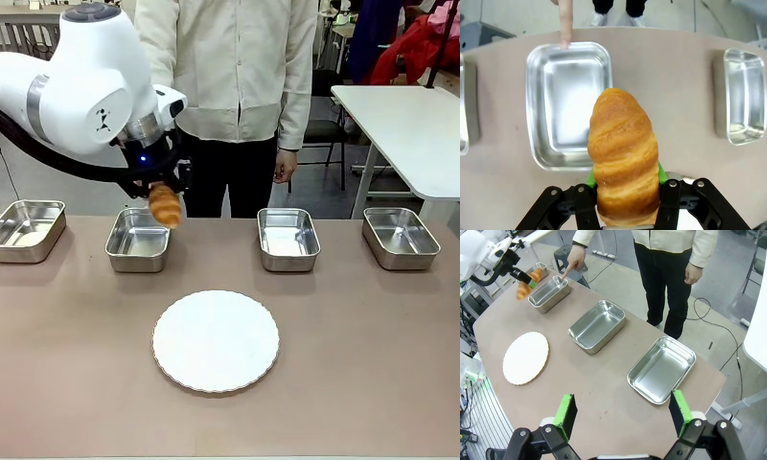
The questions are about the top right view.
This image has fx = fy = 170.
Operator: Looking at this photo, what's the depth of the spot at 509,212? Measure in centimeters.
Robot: 30.8 cm
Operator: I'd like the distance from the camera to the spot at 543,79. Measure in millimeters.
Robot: 281 mm
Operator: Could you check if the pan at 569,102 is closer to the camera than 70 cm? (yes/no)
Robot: yes
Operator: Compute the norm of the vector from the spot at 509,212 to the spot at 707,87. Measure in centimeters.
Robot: 51.4 cm
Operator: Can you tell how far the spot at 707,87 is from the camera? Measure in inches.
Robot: 12.3 in
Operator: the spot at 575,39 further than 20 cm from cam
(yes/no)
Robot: yes
